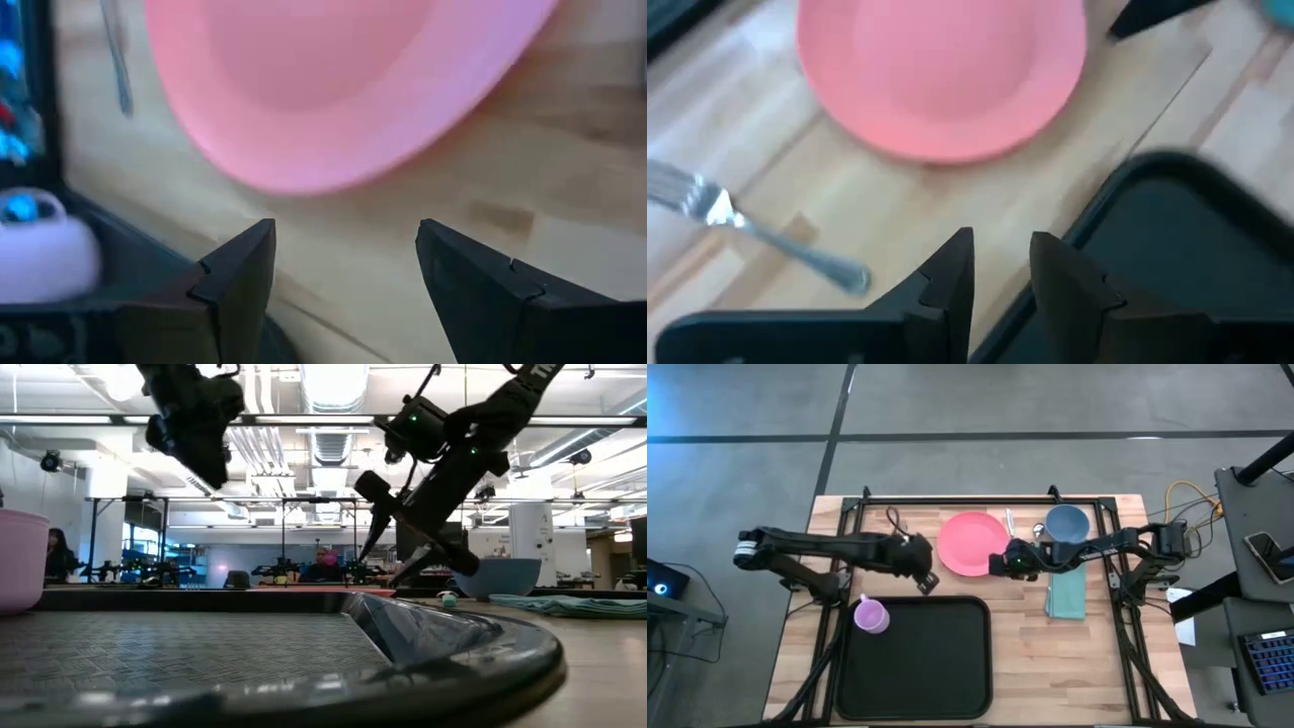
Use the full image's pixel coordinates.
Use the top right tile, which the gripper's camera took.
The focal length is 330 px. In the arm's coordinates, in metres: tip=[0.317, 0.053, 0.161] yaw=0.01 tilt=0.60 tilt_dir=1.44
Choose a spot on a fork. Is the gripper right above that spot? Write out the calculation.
Fork: pixel (748, 228)
Going straight down, the gripper lands at: (967, 259)
Gap right in the picture ≈ -0.177 m
Gap up in the picture ≈ 0.025 m
Picture right, in the arm's axes = (cos(yaw), sin(yaw)) = (cos(0.01), sin(0.01)) = (1.000, 0.010)
Picture up, in the arm's axes = (-sin(yaw), cos(yaw)) = (-0.010, 1.000)
Move = gap right · picture right + gap up · picture up = -0.177 · (1.000, 0.010) + 0.025 · (-0.010, 1.000) = (-0.177, 0.023) m
Goal = tip + move = (0.317, 0.053) + (-0.177, 0.023) = (0.140, 0.076) m
Length of the move = √((-0.177)² + 0.023²) = 0.178 m
Lined up (within 0.02 m)? 0.178 ≥ 0.02, so no
